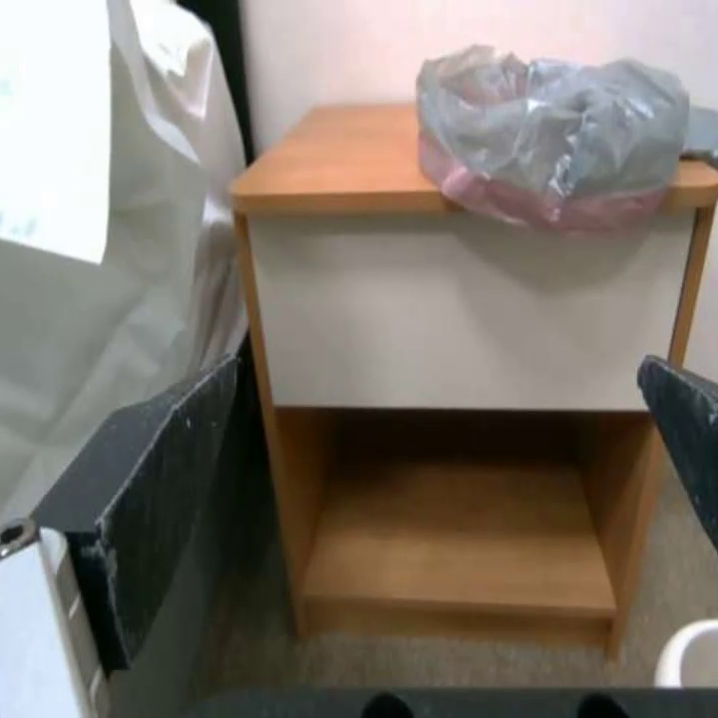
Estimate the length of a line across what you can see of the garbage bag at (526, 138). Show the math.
Real size ≈ 18.9 cm
Edges: (420, 128), (680, 153)
Size in the image = sqrt((680 - 420)^2 + (153 - 128)^2) = 261 px
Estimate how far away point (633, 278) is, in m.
0.392
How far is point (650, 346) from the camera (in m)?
0.415
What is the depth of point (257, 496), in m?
0.764
